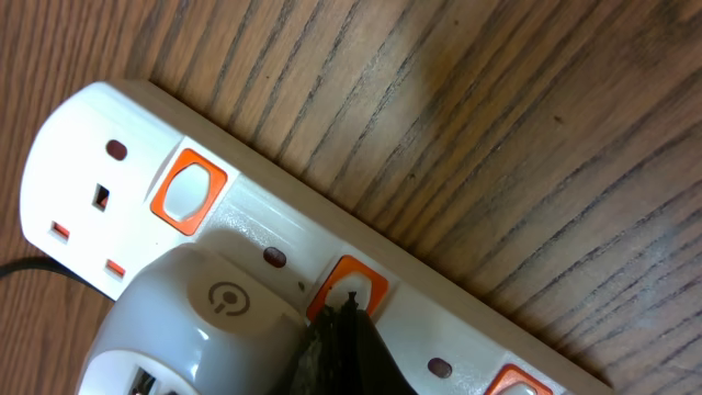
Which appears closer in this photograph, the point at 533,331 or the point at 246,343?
the point at 246,343

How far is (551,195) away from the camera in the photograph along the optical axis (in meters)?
0.10

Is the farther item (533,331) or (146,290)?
(533,331)

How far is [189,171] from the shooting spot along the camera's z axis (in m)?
0.10

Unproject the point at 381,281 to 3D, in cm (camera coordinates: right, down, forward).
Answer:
(0.9, 2.3, 9.8)

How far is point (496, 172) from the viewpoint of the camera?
10.1 centimetres

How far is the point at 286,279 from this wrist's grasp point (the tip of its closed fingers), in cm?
2.1

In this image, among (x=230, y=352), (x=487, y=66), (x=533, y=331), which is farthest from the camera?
(x=533, y=331)

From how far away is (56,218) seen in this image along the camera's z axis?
114mm

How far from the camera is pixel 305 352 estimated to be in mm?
68

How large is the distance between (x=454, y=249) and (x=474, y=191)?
0.065 ft

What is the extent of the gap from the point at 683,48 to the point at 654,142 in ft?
0.07

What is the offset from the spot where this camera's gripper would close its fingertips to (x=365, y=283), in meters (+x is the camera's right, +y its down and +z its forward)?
(0.005, -0.011, 0.003)

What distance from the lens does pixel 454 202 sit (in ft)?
0.35

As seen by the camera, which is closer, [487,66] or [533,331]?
[487,66]

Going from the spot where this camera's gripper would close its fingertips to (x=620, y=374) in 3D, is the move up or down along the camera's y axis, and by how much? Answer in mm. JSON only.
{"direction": "down", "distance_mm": 22}

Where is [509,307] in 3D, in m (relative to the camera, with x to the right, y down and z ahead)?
(0.052, 0.036, 0.113)

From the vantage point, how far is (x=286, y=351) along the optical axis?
0.08 metres

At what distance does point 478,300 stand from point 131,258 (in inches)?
4.39

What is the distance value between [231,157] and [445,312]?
0.243 ft

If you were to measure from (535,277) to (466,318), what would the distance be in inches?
1.08

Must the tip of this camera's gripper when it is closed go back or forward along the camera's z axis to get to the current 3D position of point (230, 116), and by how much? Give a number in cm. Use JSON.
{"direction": "forward", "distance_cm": 2.0}

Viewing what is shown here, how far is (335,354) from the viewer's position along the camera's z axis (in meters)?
0.07

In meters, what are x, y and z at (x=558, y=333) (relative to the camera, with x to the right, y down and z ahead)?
(0.067, 0.043, 0.112)

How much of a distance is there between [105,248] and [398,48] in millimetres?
109

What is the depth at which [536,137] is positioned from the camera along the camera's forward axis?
95 mm

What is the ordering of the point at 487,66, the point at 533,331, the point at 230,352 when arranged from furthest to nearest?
1. the point at 533,331
2. the point at 487,66
3. the point at 230,352
